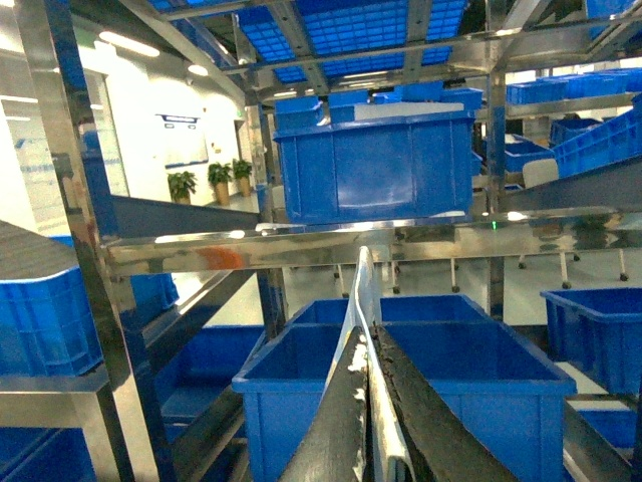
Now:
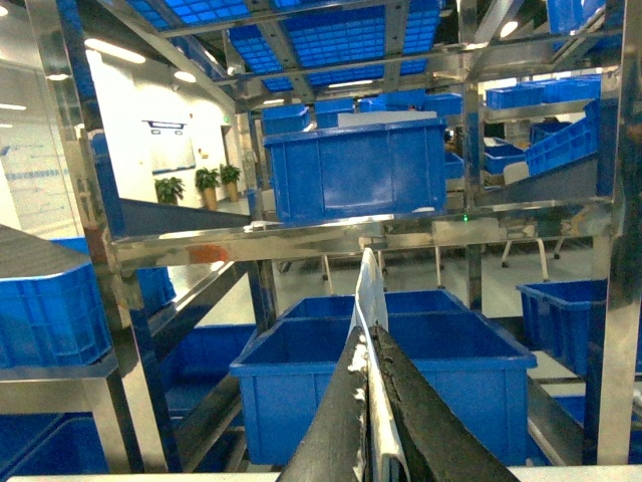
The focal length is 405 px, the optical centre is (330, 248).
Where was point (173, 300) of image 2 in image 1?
[175, 303]
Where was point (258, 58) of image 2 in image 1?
[269, 46]
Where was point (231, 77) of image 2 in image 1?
[240, 66]
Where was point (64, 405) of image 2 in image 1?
[52, 420]
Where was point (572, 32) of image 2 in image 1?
[613, 17]
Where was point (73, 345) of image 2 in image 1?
[64, 354]
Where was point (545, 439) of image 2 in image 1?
[578, 468]
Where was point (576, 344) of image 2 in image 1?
[609, 359]
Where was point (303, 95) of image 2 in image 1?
[317, 87]
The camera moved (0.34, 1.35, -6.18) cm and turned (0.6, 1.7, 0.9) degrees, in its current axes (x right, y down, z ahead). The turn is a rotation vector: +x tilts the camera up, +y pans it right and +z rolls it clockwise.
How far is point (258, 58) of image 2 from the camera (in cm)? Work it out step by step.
Same point in image 1: (269, 46)
Lens distortion: small
Without the rotation = (269, 46) rotated by (-0.6, -1.7, -0.9) degrees = (254, 51)
Shift in y = 51 − 58 = -7 px, too small to triangulate
Depth by eye ≈ 92.0 cm
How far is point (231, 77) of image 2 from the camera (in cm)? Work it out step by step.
Same point in image 1: (240, 66)
Lens distortion: small
Without the rotation = (240, 66) rotated by (-0.6, -1.7, -0.9) degrees = (225, 71)
Shift in x = 225 − 231 = -6 px, too small to triangulate
Depth by eye ≈ 93.3 cm
